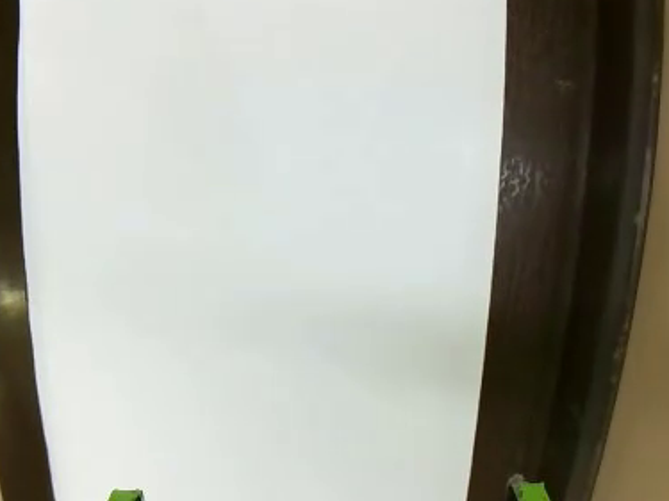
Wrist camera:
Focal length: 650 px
Prompt: So how far is the spot at pixel (652,416) from the spot at pixel (63,68) in millimeters? Just the number.
Response: 279

Prompt: What's the z-distance of the spot at pixel (63,68) from the camera in millimeters? Just the number.
Response: 264

Prompt: 160mm — is the spot at pixel (652,416) closer than that to the camera? Write 1 for yes and 0 for no.
Response: 0

